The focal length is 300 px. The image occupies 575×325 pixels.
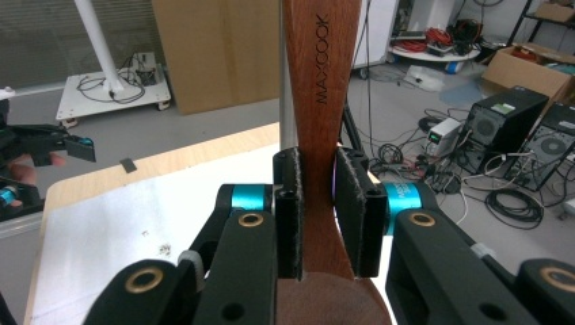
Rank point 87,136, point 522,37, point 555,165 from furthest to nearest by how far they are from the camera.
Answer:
point 522,37 → point 87,136 → point 555,165

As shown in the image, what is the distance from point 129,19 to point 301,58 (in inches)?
101.09

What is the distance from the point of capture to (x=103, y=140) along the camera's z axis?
1.81 meters

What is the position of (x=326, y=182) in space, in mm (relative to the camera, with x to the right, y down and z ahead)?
(13, 7, 101)

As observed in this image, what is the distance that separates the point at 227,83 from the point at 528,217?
6.071 feet

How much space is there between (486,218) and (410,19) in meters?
2.11

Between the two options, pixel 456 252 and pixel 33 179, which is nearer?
pixel 456 252

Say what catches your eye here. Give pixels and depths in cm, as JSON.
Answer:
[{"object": "spoon", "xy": [323, 88], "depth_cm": 8.6}]

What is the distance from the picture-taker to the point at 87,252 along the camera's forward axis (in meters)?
0.45

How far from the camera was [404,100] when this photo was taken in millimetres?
2179

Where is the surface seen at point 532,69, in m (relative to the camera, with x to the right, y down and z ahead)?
(1.632, -0.616, 1.950)

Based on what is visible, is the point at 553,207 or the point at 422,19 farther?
the point at 422,19

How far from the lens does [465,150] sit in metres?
1.54

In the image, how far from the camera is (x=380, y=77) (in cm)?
246.9

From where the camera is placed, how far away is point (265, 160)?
0.62 metres

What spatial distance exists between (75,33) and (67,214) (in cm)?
225.1

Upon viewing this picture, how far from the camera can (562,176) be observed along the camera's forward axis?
152.4cm

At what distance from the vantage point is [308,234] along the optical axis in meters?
0.10
